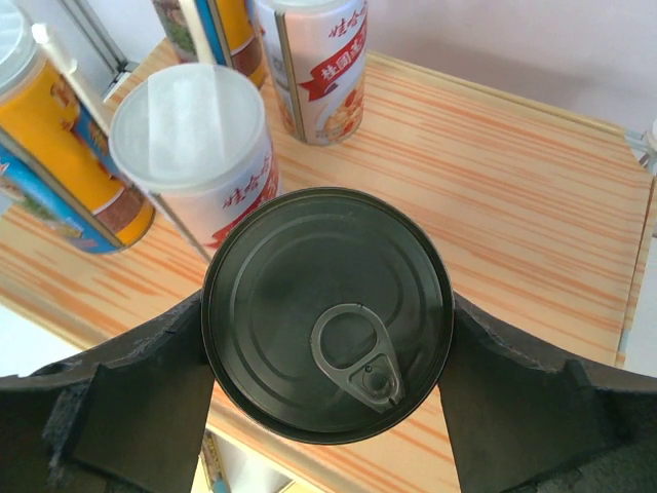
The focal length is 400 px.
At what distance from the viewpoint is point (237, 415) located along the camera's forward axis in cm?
22.6

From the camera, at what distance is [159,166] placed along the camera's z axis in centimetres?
16.0

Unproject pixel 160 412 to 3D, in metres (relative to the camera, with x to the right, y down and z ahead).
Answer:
(-0.038, 0.036, 0.087)

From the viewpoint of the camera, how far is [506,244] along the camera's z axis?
0.263 m

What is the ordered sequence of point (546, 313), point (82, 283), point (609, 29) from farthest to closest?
point (609, 29) > point (82, 283) > point (546, 313)

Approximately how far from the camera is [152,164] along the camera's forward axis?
0.161 m

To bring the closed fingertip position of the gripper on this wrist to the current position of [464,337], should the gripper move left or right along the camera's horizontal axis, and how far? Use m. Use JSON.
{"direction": "right", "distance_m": 0.037}

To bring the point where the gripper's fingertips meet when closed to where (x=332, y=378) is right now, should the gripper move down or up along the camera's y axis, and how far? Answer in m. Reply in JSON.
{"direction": "down", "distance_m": 0.021}

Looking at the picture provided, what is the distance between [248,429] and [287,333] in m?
0.134

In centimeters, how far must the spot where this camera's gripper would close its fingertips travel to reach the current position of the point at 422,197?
15.6

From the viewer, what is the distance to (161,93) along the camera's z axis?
17.3cm

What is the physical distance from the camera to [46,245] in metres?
0.274

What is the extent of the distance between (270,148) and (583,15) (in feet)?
1.283

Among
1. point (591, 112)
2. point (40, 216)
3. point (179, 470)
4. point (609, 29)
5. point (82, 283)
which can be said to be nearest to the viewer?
point (179, 470)

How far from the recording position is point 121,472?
0.074 meters

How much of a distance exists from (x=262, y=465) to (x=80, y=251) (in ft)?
1.181

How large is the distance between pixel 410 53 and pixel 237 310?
49.6cm

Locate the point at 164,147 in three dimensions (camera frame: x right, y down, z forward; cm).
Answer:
(-6.8, -4.0, 16.3)

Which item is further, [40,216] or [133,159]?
[40,216]

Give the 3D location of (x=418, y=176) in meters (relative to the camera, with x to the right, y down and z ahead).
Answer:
(0.063, -0.051, 0.290)

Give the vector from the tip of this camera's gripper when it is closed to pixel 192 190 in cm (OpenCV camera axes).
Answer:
(-5.4, -3.9, 1.2)

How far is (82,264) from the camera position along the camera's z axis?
26.9cm

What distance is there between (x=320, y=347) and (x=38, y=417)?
0.075 metres

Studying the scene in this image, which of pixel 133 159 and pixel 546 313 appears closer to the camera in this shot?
pixel 133 159

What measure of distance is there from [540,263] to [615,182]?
88mm

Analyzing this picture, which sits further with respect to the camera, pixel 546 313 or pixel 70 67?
pixel 546 313

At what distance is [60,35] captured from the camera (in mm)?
699
